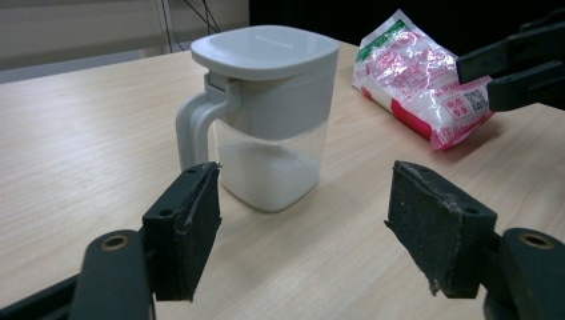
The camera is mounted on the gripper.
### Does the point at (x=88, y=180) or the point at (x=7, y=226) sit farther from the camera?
The point at (x=88, y=180).

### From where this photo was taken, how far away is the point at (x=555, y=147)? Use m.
0.314m.

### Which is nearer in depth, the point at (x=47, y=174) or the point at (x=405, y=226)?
The point at (x=405, y=226).

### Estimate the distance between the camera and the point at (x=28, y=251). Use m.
0.184m.

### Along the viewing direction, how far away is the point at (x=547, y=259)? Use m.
0.057m.

